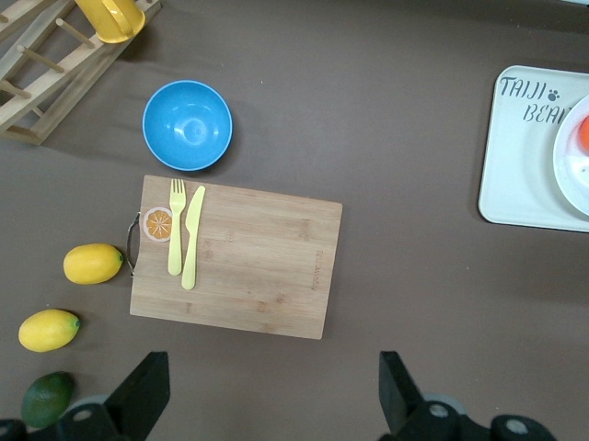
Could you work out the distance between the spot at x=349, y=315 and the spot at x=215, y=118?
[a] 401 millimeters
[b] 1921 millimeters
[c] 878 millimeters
a
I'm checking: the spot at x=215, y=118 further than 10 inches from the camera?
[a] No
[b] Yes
b
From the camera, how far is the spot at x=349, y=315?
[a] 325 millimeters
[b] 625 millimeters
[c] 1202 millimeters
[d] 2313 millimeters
b
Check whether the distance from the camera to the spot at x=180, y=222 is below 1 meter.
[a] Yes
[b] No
a
